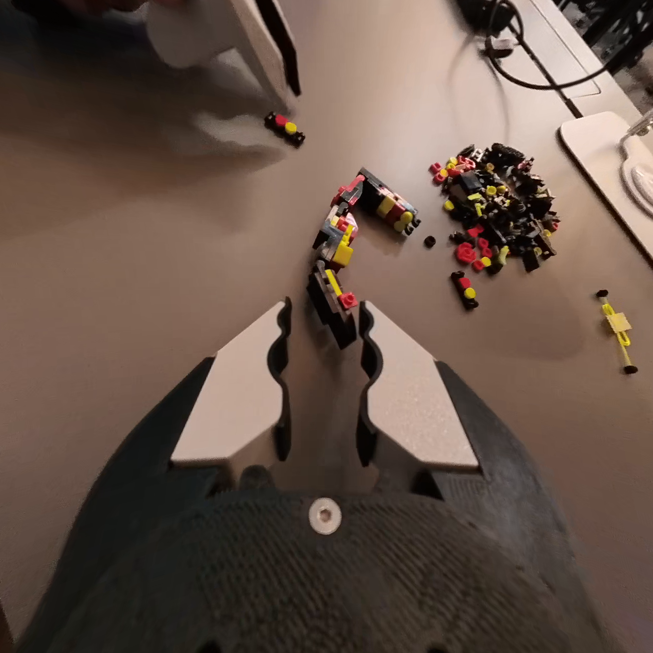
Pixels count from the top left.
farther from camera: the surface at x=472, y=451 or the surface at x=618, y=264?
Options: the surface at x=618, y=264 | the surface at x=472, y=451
the surface at x=618, y=264
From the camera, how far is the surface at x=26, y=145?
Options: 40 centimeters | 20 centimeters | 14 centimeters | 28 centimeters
14 centimeters
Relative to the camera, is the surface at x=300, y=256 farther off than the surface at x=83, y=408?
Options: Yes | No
Yes
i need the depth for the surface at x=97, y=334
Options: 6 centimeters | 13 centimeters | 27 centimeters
13 centimeters
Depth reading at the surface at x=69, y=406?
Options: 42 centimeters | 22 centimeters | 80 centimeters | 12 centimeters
12 centimeters
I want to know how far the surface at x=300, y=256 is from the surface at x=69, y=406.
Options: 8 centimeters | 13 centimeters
13 centimeters
